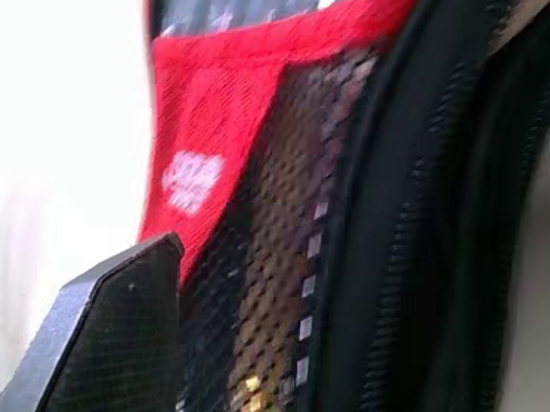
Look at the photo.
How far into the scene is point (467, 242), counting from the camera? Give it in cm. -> 9.6cm.
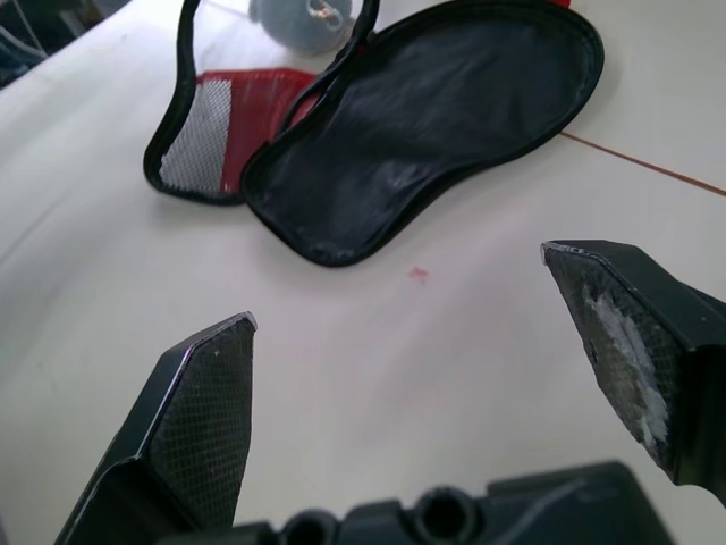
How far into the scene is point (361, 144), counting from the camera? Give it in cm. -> 30.5cm.
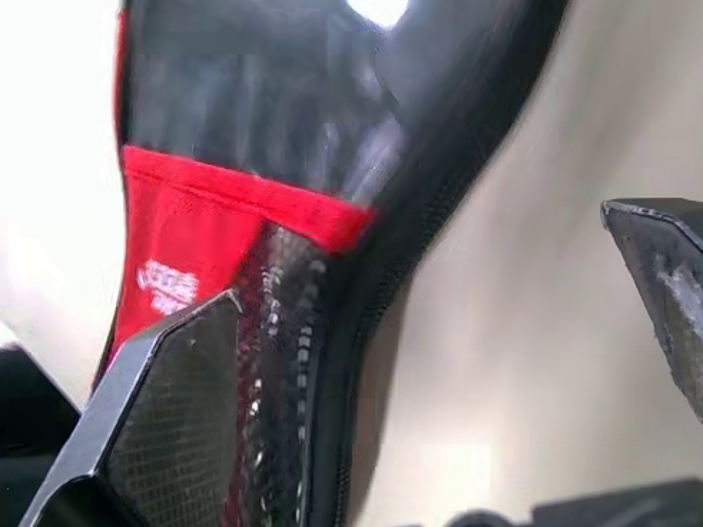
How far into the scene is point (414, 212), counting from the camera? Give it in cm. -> 12.8cm.
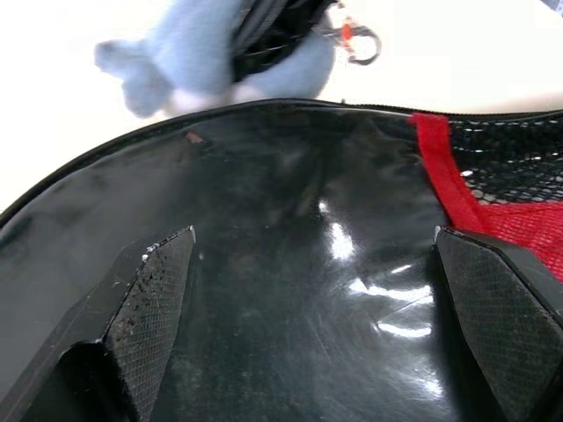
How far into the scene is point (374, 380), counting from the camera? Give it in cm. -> 8.7cm.
